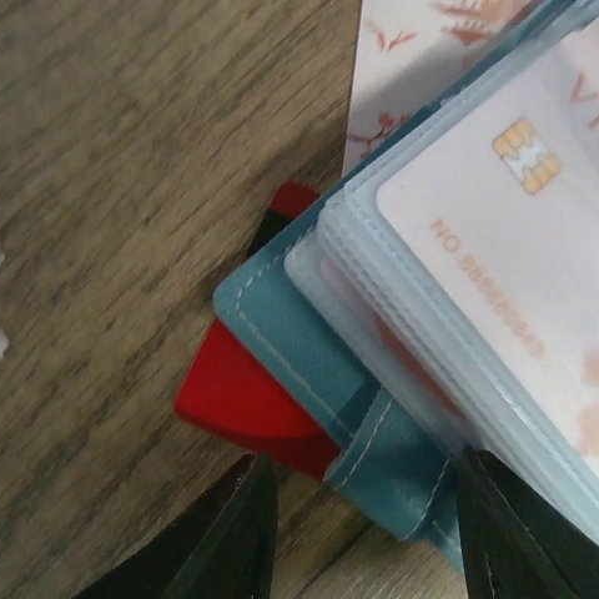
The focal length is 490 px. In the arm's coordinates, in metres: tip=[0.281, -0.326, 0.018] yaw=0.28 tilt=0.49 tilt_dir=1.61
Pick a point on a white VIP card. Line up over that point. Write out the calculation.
White VIP card: pixel (506, 211)
Going straight down, the gripper lands at: (368, 481)
Offset right in the picture ≈ 0.023 m
Offset up in the picture ≈ 0.050 m
Picture right, in the arm's axes = (cos(yaw), sin(yaw)) = (cos(0.28), sin(0.28)) = (0.961, 0.276)
Picture up, in the arm's axes = (-sin(yaw), cos(yaw)) = (-0.276, 0.961)
Move = offset right × picture right + offset up × picture up = 0.023 × (0.961, 0.276) + 0.050 × (-0.276, 0.961) = (0.008, 0.054) m
Target = tip + move = (0.281, -0.326) + (0.008, 0.054) = (0.289, -0.272) m
Length of the move = √(0.008² + 0.054²) = 0.055 m
Lined up before the move (within 0.02 m)? 0.055 ≥ 0.02, so no
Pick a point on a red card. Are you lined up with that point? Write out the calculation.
Red card: pixel (228, 396)
Going straight down, the gripper lands at: (368, 481)
Offset right in the picture ≈ -0.028 m
Offset up in the picture ≈ 0.016 m
Picture right, in the arm's axes = (cos(yaw), sin(yaw)) = (cos(0.28), sin(0.28)) = (0.961, 0.276)
Picture up, in the arm's axes = (-sin(yaw), cos(yaw)) = (-0.276, 0.961)
Move = offset right × picture right + offset up × picture up = -0.028 × (0.961, 0.276) + 0.016 × (-0.276, 0.961) = (-0.031, 0.008) m
Target = tip + move = (0.281, -0.326) + (-0.031, 0.008) = (0.250, -0.318) m
Length of the move = √((-0.031)² + 0.008²) = 0.032 m
Lined up (within 0.02 m)? 0.032 ≥ 0.02, so no
